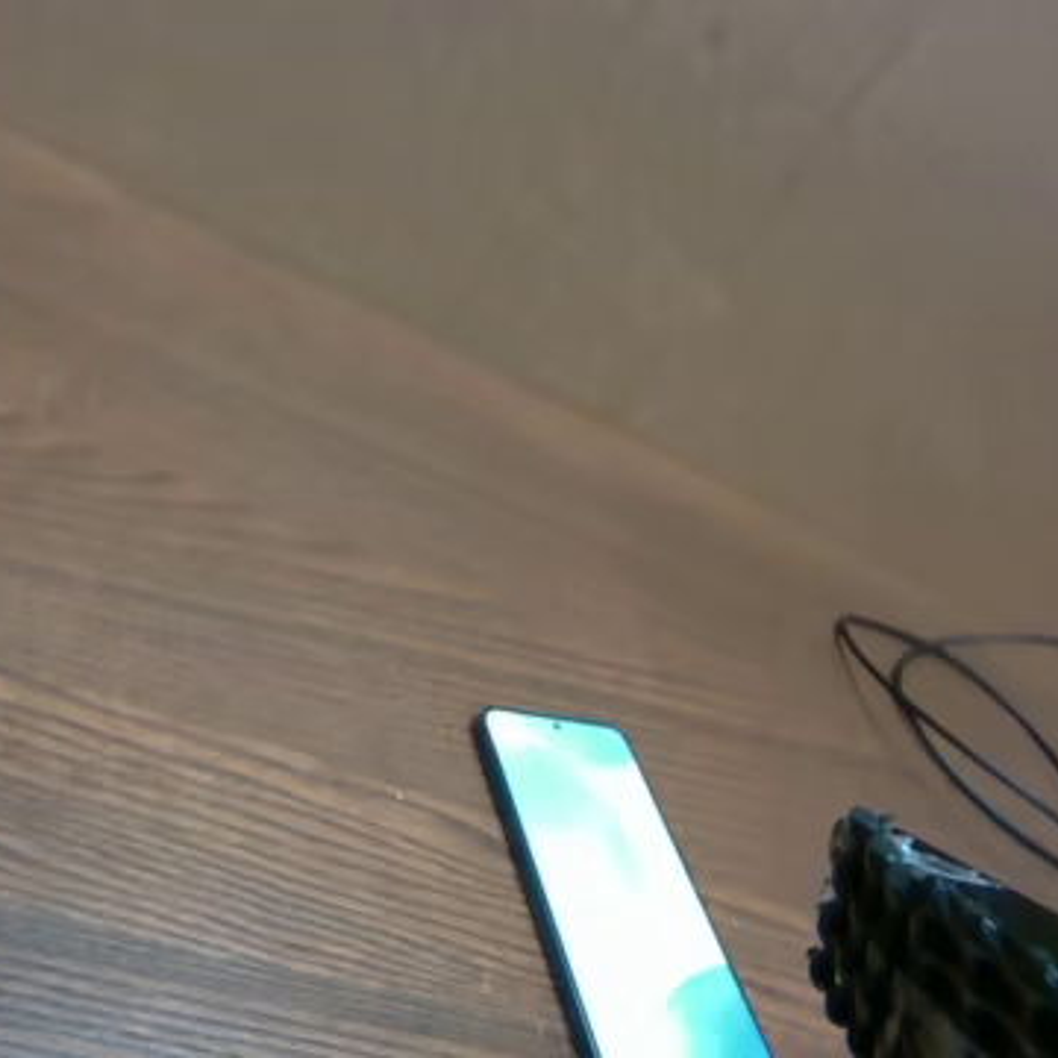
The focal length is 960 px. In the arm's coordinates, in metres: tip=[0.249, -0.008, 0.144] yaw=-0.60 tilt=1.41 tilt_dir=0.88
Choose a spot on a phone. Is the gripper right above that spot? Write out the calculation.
Phone: pixel (656, 1000)
Going straight down, the gripper lands: below the picture
Gap right in the picture: about 0.185 m
Gap up in the picture: about 0.099 m
Picture right, in the arm's axes = (cos(yaw), sin(yaw)) = (cos(-0.60), sin(-0.60)) = (0.825, -0.565)
Picture up, in the arm's axes = (-sin(yaw), cos(yaw)) = (0.565, 0.825)
Move = gap right * picture right + gap up * picture up = 0.185 * (0.825, -0.565) + 0.099 * (0.565, 0.825) = (0.209, -0.023) m
Goal = tip + move = (0.249, -0.008) + (0.209, -0.023) = (0.458, -0.031) m
Distance to move = sqrt(0.209^2 + (-0.023)^2) = 0.210 m
Lined up (within 0.02 m)? 0.210 >= 0.02, so no
